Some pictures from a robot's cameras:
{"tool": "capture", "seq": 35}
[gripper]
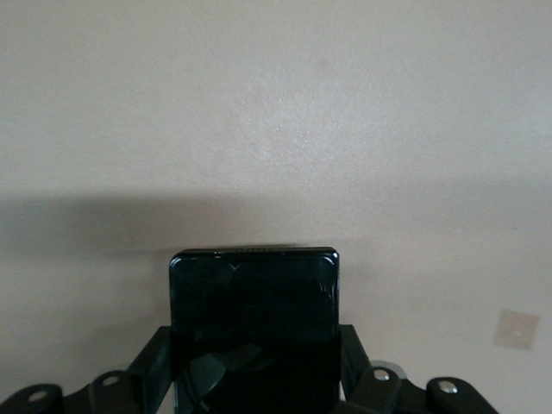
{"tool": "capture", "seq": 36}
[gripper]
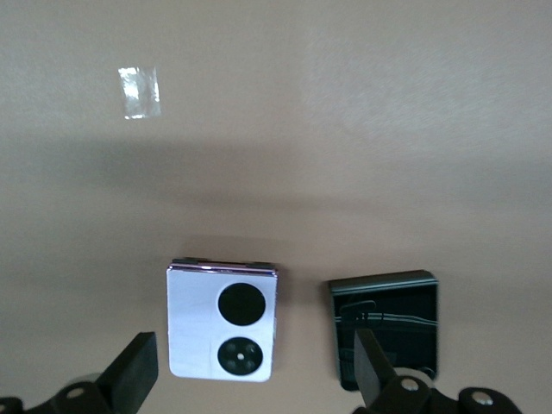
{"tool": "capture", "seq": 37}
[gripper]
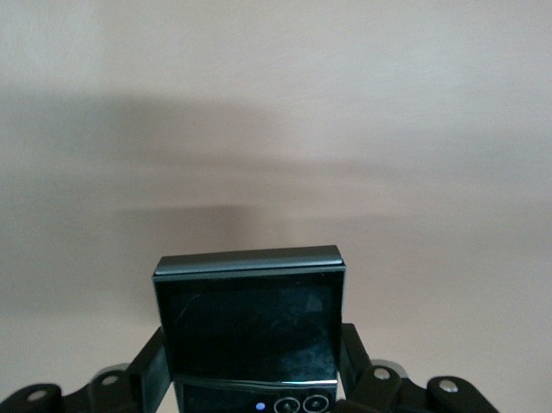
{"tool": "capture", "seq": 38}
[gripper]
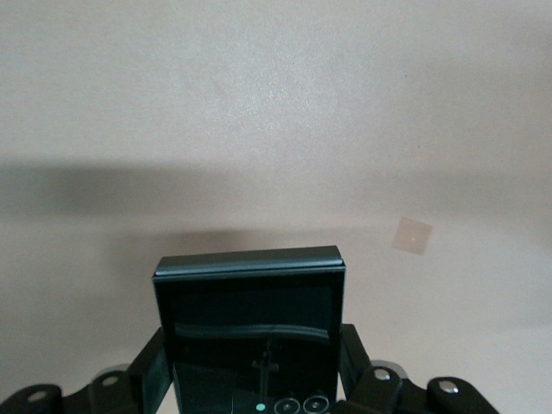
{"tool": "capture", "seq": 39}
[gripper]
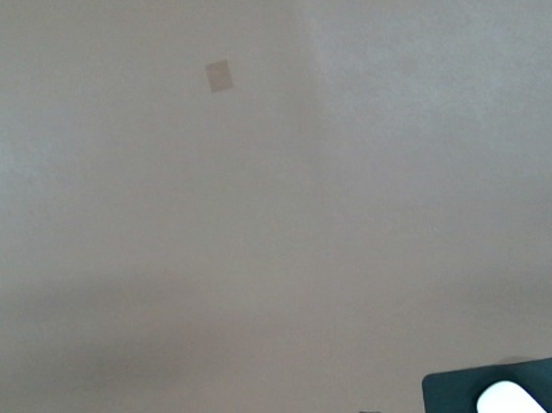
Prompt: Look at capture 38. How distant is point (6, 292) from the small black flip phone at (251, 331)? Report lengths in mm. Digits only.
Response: 150

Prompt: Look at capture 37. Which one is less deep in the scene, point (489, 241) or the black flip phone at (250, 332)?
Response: black flip phone at (250, 332)

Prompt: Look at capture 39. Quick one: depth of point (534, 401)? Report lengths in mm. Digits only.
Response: 564

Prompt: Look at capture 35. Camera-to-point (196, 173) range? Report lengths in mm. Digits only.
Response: 167

